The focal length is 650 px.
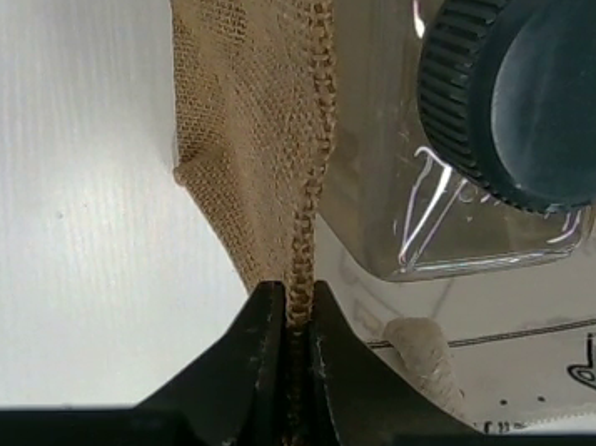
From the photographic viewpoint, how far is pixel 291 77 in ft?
0.35

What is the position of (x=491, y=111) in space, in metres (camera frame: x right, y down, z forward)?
(0.023, -0.014, 0.079)

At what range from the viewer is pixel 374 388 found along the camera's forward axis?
87 mm

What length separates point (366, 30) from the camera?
0.297 feet

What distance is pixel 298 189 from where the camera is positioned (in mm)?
108

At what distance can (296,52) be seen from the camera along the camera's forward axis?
104 millimetres

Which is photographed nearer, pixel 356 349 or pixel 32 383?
pixel 356 349

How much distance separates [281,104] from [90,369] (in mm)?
209

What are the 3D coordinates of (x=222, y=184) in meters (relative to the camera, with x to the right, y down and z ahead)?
(-0.023, -0.012, 0.200)

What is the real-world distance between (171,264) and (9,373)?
8.4cm

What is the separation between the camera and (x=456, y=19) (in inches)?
3.25

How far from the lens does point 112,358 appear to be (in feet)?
0.94

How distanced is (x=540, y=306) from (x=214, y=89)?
11.1cm

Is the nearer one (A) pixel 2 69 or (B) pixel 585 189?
(B) pixel 585 189

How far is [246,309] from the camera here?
12.3 centimetres

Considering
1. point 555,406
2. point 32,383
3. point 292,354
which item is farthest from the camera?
point 32,383

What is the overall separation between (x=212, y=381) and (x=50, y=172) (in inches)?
7.15

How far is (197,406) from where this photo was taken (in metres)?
0.08

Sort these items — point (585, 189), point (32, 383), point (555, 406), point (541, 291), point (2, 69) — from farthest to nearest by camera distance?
1. point (32, 383)
2. point (2, 69)
3. point (541, 291)
4. point (555, 406)
5. point (585, 189)

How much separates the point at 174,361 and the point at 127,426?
26.7 centimetres

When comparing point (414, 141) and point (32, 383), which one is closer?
point (414, 141)

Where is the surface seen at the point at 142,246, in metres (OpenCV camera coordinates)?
(-0.064, 0.010, 0.267)
